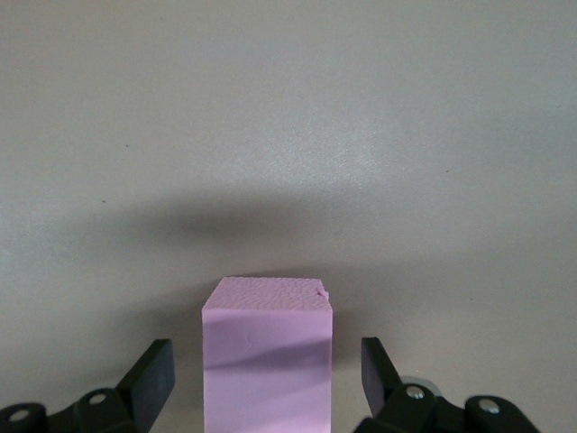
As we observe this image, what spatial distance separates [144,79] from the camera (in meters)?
0.20

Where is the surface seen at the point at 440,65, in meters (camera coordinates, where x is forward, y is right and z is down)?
(0.210, 0.091, -0.092)

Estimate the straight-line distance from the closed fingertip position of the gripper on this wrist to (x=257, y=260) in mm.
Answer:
61

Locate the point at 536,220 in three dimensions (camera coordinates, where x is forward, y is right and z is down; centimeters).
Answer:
(21.8, 15.5, 0.2)

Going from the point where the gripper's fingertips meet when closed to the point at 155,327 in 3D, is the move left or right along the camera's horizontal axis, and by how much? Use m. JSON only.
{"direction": "left", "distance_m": 0.072}

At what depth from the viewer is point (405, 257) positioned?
8.54 inches

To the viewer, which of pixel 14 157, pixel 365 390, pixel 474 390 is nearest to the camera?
pixel 365 390

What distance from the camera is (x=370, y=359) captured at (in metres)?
0.13

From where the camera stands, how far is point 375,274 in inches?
8.54

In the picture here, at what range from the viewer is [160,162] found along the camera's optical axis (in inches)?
8.18

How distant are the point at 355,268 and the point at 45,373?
0.20 meters

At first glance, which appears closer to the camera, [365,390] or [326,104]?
[365,390]

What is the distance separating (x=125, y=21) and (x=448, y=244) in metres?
0.23

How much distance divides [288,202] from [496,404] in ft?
0.47

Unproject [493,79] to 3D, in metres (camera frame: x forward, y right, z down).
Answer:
(0.211, 0.124, -0.084)

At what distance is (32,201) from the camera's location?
206 millimetres

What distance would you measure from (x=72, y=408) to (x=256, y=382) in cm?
7.6

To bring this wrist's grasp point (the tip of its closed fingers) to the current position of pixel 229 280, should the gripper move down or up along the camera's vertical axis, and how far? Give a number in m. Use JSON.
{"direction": "up", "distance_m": 0.023}

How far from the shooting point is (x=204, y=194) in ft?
0.69

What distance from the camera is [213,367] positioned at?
157 mm

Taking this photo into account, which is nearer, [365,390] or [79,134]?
[365,390]

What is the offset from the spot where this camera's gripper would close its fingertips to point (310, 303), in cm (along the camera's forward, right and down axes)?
(0.5, 2.1, -1.8)

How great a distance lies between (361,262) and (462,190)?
76 millimetres

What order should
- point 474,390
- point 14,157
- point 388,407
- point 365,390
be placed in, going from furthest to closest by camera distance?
point 474,390 > point 14,157 > point 365,390 > point 388,407

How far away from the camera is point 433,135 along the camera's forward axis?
21.2cm

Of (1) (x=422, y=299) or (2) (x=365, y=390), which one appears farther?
(1) (x=422, y=299)

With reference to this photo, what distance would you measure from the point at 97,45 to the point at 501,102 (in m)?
0.24
